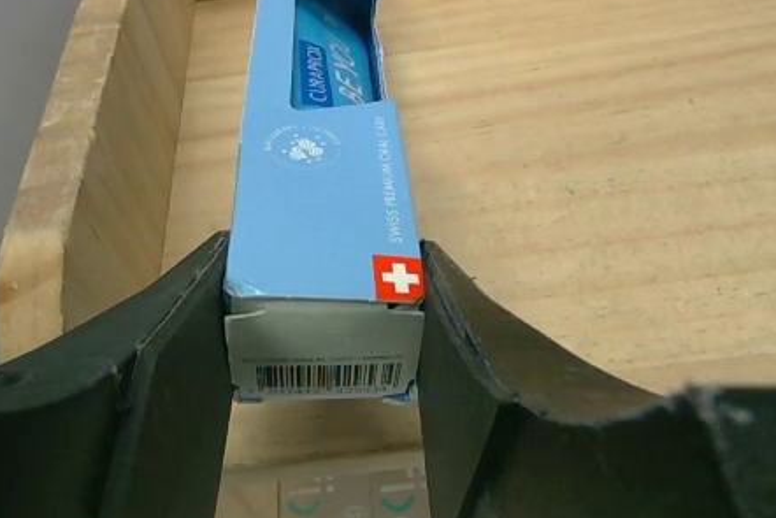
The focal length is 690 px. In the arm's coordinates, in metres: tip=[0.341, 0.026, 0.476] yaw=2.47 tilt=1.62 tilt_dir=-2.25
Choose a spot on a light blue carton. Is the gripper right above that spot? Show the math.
Light blue carton: pixel (325, 278)
Where the gripper would land: (327, 255)
Error right in the picture ≈ 0.003 m
Error up in the picture ≈ -0.020 m
Picture right, in the arm's axes = (cos(yaw), sin(yaw)) = (cos(2.47), sin(2.47)) = (-0.783, 0.622)
Picture up, in the arm's axes = (-sin(yaw), cos(yaw)) = (-0.622, -0.783)
Move = error right * picture right + error up * picture up = 0.003 * (-0.783, 0.622) + (-0.020) * (-0.622, -0.783) = (0.010, 0.018) m
Goal = tip + move = (0.341, 0.026) + (0.010, 0.018) = (0.351, 0.044) m
Length of the move = sqrt(0.010^2 + 0.018^2) = 0.021 m
Lined up (within 0.02 m)? 0.021 >= 0.02, so no
